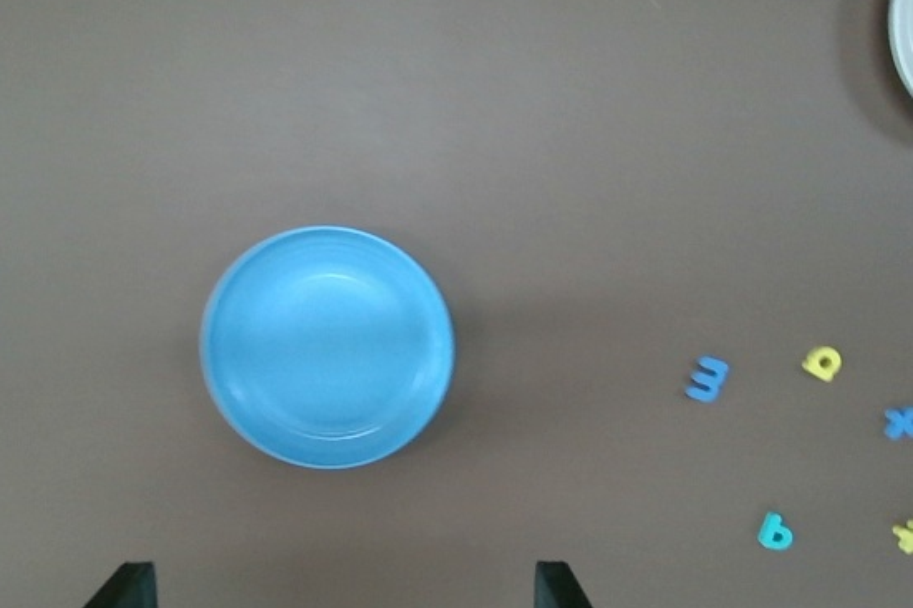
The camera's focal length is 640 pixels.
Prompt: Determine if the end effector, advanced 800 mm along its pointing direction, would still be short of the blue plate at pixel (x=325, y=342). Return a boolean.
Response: False

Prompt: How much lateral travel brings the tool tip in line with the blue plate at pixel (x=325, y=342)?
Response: Left: 1.6 in.

